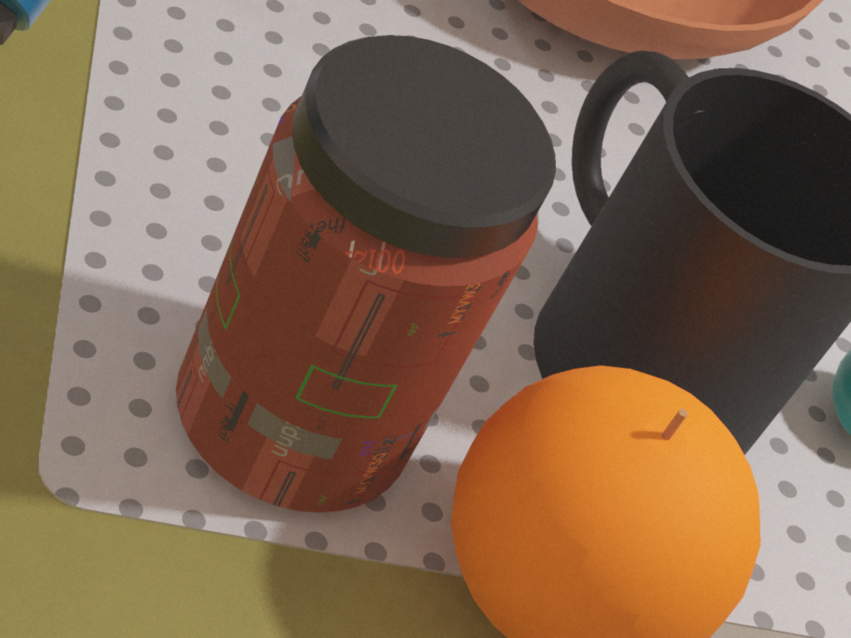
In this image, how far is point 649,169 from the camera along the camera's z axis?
526 mm

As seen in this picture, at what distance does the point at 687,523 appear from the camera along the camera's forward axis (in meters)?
0.463

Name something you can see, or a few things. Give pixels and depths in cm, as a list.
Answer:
- mug (693, 262): 51.6 cm

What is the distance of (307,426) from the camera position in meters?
0.480

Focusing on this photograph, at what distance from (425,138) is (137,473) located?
131 millimetres

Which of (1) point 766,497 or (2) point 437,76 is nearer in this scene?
(2) point 437,76

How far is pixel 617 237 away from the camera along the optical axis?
540mm

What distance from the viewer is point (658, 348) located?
53.9cm

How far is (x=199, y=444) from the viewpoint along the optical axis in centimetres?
50.6

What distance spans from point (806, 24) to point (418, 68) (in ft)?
1.148

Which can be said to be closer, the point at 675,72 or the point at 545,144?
the point at 545,144

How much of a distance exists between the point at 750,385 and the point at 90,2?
25.5 centimetres

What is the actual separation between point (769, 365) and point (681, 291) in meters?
0.037

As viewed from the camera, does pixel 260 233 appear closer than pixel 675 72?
Yes

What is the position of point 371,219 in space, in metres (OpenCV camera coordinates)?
(-0.013, -0.023, 0.431)

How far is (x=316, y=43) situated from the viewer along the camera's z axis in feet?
2.126

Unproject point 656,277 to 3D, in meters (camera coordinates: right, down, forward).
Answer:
(0.066, -0.012, 0.528)

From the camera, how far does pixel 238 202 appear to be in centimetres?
58.4
